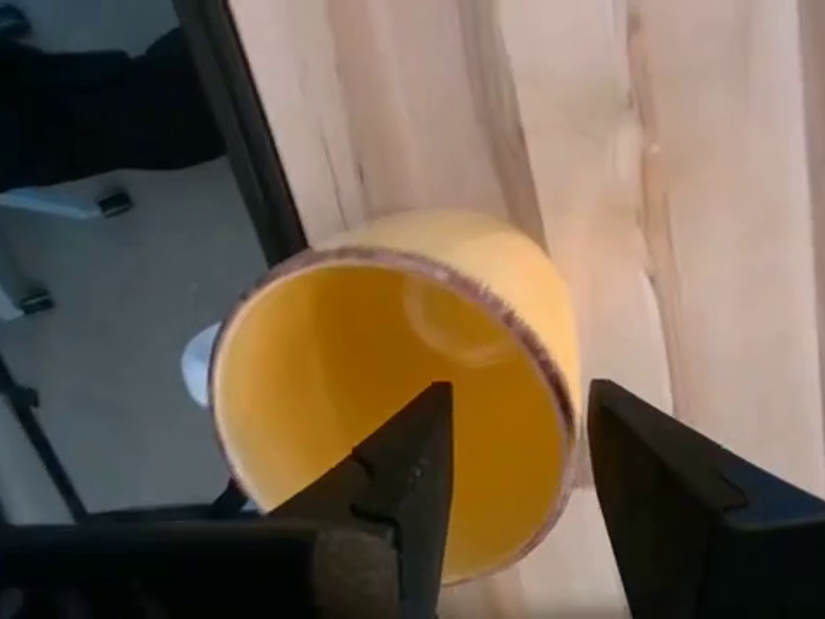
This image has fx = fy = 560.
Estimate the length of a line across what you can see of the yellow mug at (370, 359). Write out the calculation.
Real span ≈ 7.9 cm
Edges: (238, 306), (577, 444)
Span in the image = sqrt((577 - 238)^2 + (444 - 306)^2) = 366 px
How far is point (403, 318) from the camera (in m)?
0.215
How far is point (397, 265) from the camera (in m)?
0.109
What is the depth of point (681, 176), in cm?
18.9
